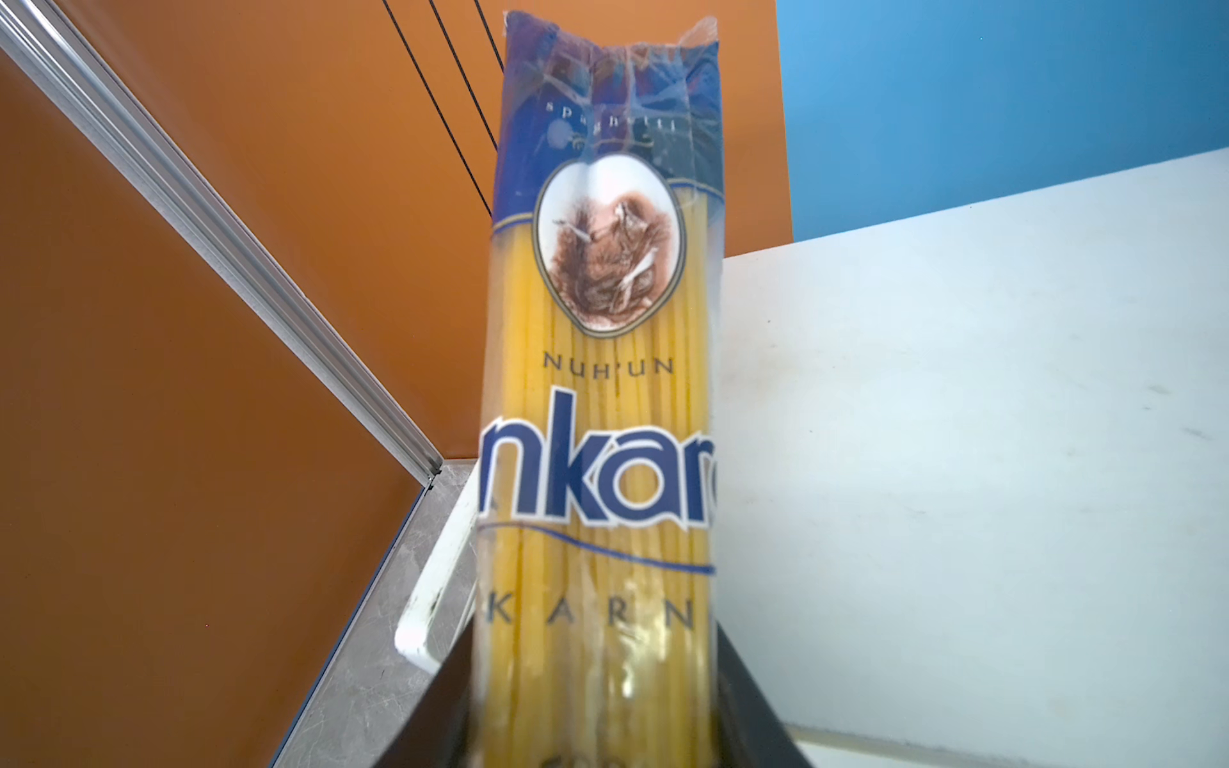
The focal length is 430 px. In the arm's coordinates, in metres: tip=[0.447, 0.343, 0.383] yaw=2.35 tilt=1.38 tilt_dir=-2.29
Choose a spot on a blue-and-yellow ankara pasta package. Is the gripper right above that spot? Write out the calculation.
Blue-and-yellow ankara pasta package: pixel (595, 657)
Going straight down, the gripper lands at: (604, 620)
Error right in the picture ≈ 0.009 m (as if seen from straight overhead; perspective puts the point's pixel left of the landing spot)
Error up in the picture ≈ -0.019 m
Picture right, in the arm's axes = (cos(yaw), sin(yaw)) = (cos(2.35), sin(2.35)) = (-0.703, 0.711)
Picture up, in the arm's axes = (-sin(yaw), cos(yaw)) = (-0.711, -0.703)
Move = error right × picture right + error up × picture up = 0.009 × (-0.703, 0.711) + (-0.019) × (-0.711, -0.703) = (0.007, 0.020) m
Target = tip + move = (0.447, 0.343) + (0.007, 0.020) = (0.454, 0.363) m
Length of the move = √(0.007² + 0.020²) = 0.021 m
Lined up (within 0.02 m)? 0.021 ≥ 0.02, so no
